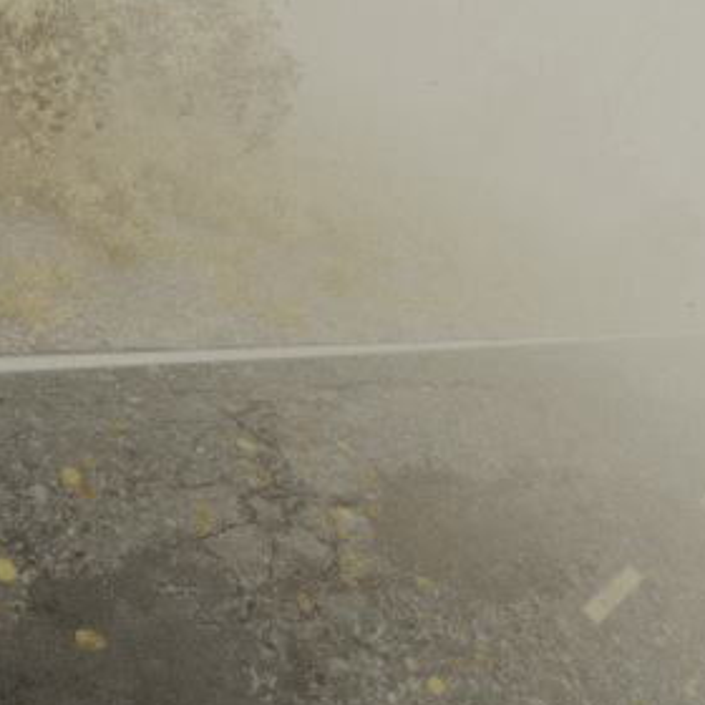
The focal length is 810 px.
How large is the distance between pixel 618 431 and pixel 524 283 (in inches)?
252

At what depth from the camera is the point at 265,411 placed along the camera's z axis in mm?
7131

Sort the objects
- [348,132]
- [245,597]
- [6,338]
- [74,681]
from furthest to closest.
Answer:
[348,132] > [6,338] > [245,597] > [74,681]

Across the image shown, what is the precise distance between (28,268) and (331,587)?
12.2 feet

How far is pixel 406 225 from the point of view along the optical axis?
1575 cm

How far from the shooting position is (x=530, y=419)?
10.5m

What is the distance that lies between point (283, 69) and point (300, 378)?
793 cm

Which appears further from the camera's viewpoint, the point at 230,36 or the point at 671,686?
the point at 230,36

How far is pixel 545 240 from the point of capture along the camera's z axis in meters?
23.2

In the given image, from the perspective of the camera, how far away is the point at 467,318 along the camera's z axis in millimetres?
13497

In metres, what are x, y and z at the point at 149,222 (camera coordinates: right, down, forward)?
(-2.25, -1.49, 8.93)

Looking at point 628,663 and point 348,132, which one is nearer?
point 628,663

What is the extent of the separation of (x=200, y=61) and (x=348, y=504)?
8.75m

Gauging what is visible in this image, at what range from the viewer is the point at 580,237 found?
93.0 feet

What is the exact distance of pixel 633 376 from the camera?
617 inches

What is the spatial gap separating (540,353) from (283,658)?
9.42 meters

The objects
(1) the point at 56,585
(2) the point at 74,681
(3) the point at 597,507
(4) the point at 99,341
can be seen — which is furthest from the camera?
(3) the point at 597,507

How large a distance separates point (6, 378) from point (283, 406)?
245 centimetres

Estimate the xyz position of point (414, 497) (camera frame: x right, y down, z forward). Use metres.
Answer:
(0.55, 1.19, 7.26)

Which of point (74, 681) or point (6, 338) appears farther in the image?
point (6, 338)

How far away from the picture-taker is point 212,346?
25.8 ft

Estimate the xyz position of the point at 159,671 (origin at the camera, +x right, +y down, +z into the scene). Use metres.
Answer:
(-0.96, 1.55, 4.44)
